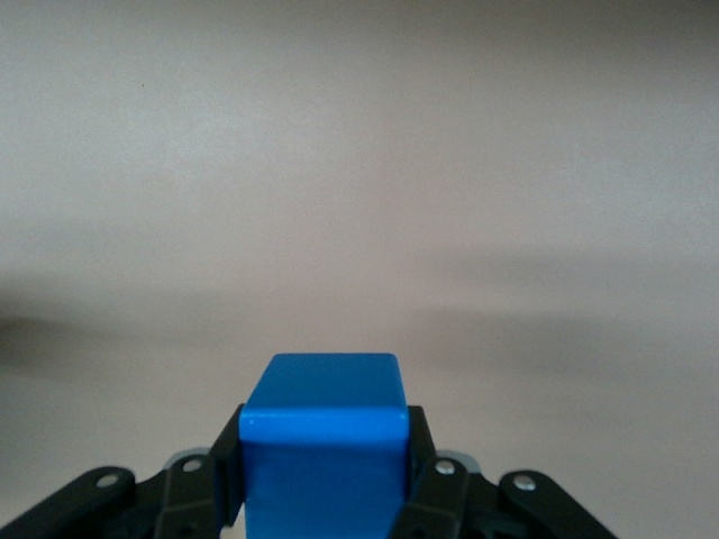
is point (x=419, y=102) further away than 0.6m from cam
Nope
How far into the scene is point (x=635, y=330), counting from the camera? [meters] A rough figure will do. Just the number.
0.42
please estimate depth for point (x=404, y=509)
[meters] A rough figure will do. Just the number.
0.09
farther from camera: point (x=6, y=247) than point (x=589, y=519)?
Yep
